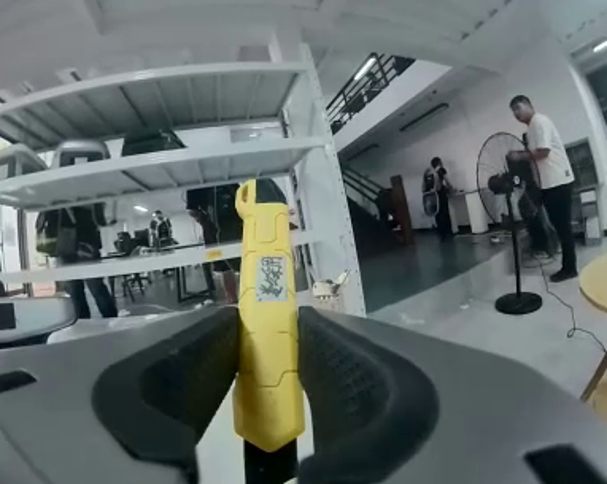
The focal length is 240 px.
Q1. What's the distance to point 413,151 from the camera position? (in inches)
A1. Depth: 187.9 in.

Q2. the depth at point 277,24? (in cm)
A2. It's about 145.5 cm away.

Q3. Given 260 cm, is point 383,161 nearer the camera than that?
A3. no

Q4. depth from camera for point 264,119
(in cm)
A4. Its depth is about 159.7 cm.

